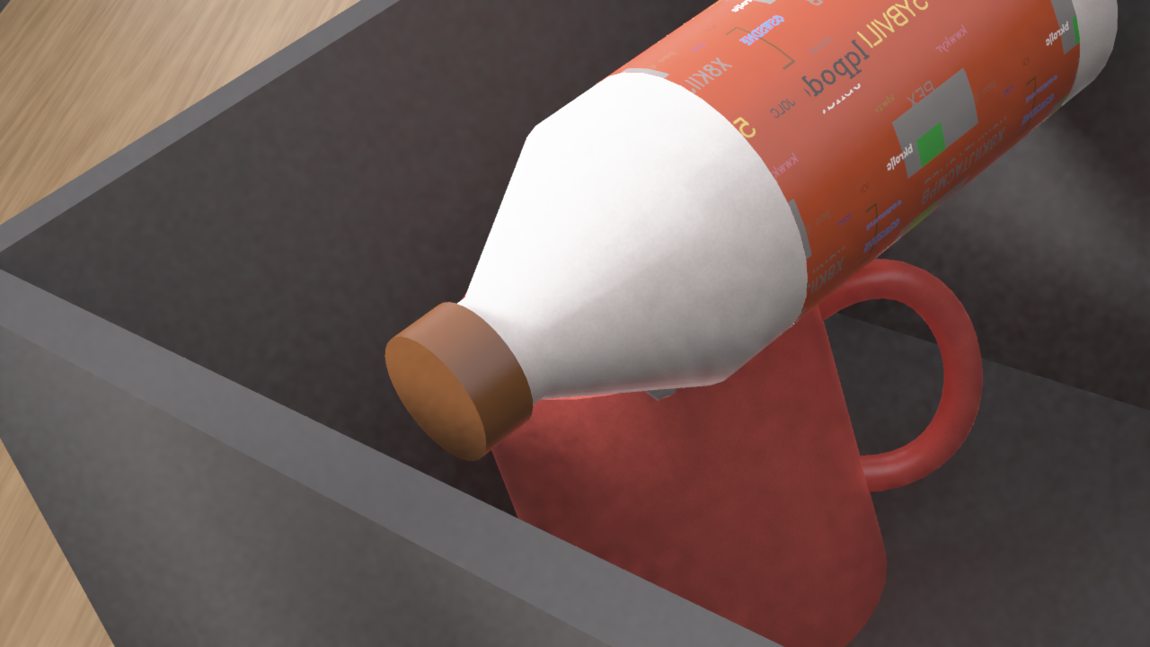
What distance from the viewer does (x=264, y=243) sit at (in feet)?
1.702

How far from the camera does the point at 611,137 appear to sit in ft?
1.362

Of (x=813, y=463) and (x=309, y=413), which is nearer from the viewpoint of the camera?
(x=813, y=463)

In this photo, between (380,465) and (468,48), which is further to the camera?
(468,48)

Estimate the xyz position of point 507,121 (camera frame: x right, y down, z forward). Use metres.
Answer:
(-0.019, -0.055, 0.562)

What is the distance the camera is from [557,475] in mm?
493

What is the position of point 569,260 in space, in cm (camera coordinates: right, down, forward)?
(-0.1, -1.3, 41.0)

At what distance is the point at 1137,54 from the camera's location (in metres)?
0.500

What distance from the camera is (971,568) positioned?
21.22 inches

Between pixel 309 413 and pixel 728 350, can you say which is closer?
pixel 728 350

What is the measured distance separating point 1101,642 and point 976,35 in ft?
0.517

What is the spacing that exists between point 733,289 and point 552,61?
171 mm

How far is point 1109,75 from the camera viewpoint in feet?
1.676

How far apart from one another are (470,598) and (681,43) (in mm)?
156

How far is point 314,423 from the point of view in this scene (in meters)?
0.371

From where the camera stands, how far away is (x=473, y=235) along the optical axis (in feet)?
1.848

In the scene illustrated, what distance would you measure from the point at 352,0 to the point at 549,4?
0.464m
